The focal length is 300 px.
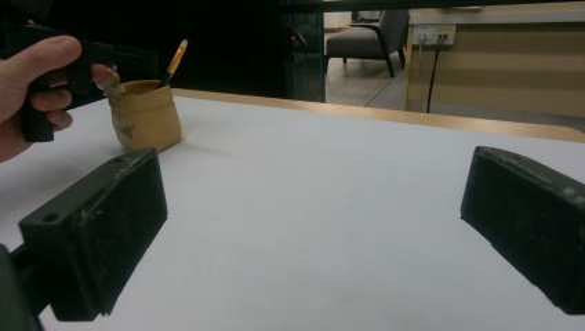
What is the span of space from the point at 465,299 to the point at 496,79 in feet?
4.80

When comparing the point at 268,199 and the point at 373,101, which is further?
the point at 373,101

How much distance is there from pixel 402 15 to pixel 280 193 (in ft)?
11.91

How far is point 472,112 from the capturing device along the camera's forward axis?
4.952ft

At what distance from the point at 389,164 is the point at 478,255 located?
13.1 cm

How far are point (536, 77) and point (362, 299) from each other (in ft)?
4.93

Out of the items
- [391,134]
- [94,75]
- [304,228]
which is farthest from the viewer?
[391,134]

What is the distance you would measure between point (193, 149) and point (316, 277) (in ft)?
0.82

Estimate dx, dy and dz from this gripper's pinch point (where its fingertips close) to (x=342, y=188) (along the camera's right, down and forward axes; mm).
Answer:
(39, 15, 172)

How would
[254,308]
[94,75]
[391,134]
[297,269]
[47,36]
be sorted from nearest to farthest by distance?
[254,308]
[297,269]
[47,36]
[94,75]
[391,134]

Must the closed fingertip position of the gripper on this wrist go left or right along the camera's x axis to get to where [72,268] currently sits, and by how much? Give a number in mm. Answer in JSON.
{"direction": "left", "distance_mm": 52}

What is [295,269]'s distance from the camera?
0.20 m

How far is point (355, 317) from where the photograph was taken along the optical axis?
17.0 centimetres

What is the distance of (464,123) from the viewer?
0.44m

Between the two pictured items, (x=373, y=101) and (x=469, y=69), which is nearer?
(x=469, y=69)

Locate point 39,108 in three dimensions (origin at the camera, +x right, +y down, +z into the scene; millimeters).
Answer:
(-247, -56, 290)

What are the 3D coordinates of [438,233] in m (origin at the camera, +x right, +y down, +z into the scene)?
(0.108, 0.051, 0.221)

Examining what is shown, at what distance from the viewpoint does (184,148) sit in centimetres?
39.0

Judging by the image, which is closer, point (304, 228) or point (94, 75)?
point (304, 228)

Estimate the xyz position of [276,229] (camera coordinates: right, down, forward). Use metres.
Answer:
(-0.013, 0.052, 0.241)

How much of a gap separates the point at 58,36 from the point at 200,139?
0.18 m

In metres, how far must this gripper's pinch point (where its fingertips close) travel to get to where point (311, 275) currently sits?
0.11

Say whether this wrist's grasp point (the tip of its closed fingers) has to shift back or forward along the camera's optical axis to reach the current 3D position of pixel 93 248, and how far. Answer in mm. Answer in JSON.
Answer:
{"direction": "back", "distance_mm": 51}

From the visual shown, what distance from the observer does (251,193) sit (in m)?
0.29

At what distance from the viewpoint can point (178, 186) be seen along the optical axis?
309 millimetres

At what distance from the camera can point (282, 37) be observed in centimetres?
149.6

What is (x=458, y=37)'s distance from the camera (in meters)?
1.31
